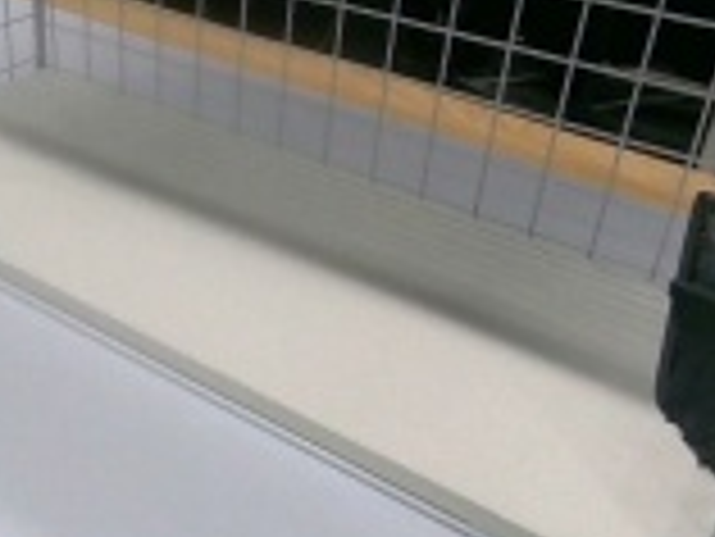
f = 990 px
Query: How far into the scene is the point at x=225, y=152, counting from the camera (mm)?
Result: Close to 475 mm.
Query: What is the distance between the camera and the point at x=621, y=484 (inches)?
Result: The camera is 13 in from the point at x=621, y=484.
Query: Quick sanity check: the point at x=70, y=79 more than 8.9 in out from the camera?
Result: Yes.
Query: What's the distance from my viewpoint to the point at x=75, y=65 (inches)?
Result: The camera is 23 in from the point at x=75, y=65.
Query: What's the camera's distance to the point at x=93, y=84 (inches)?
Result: Roughly 21 in.
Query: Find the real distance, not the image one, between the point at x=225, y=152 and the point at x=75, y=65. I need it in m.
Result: The distance is about 0.16 m.
